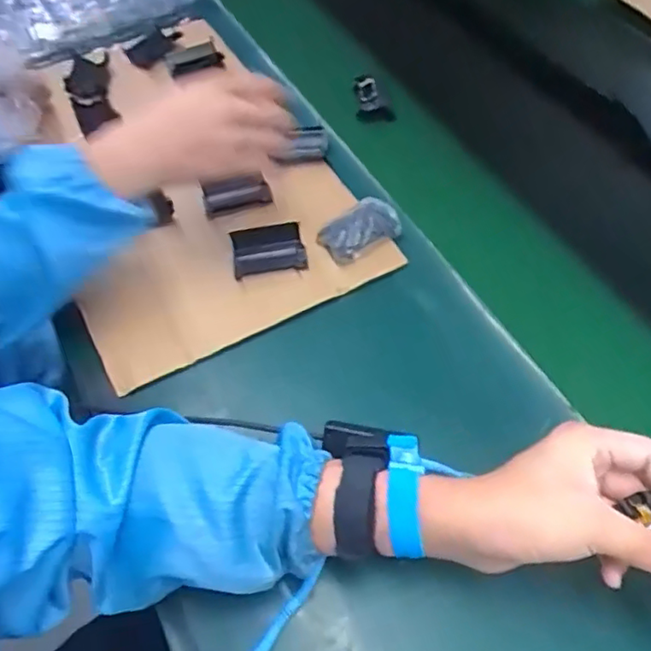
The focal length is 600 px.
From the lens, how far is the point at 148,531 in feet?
1.248

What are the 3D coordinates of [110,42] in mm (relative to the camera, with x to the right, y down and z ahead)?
(-295, -389, 825)

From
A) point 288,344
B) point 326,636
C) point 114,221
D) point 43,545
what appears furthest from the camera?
point 288,344

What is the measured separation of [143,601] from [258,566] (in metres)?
0.086

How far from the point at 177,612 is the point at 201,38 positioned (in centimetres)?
67.9

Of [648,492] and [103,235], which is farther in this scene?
[103,235]

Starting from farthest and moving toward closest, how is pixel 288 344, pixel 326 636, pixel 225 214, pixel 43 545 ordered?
pixel 225 214 > pixel 288 344 > pixel 326 636 > pixel 43 545

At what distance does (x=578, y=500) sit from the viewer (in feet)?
1.161

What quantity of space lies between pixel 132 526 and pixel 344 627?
0.160 m

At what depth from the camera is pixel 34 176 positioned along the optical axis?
467 millimetres

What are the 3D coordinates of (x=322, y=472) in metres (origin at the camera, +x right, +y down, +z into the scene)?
(-0.002, 0.097, 0.394)

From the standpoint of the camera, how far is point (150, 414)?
427mm

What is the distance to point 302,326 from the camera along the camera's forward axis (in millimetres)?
558

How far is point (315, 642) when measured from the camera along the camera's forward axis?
0.406 metres

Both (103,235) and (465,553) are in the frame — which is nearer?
(465,553)

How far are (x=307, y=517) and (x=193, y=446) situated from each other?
0.315 ft

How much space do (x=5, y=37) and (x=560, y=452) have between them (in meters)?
0.651

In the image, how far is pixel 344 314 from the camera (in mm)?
566

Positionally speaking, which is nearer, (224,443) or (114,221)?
(224,443)

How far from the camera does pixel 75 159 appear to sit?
47.1 centimetres

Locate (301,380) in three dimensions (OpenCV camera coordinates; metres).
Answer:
(-0.022, 0.050, 0.544)

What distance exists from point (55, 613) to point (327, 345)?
295 mm

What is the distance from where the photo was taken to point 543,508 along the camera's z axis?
1.161 feet
